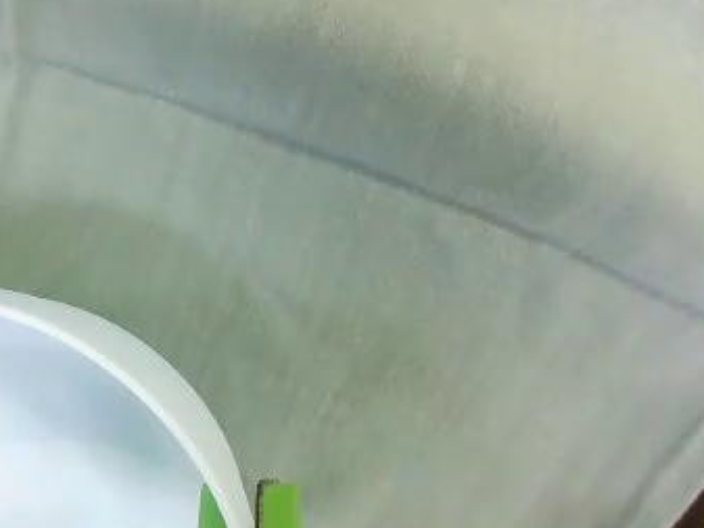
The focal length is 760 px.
Of the spot at pixel (136, 439) and the spot at pixel (264, 318), which one is farther from the camera?
the spot at pixel (264, 318)
I'm trying to figure out if the spot at pixel (339, 501) or the spot at pixel (448, 107) is closer to the camera. Which?
the spot at pixel (448, 107)
How much is the distance from the spot at pixel (136, 439) to the spot at pixel (339, 501), in cm? No need to be exact.
6 cm
Determine whether the spot at pixel (393, 247) is located at a distance greater than 40 cm from the camera. (yes/no)
no
Does the gap between the lens and the spot at pixel (684, 464) exceed 30 cm? (yes/no)
no
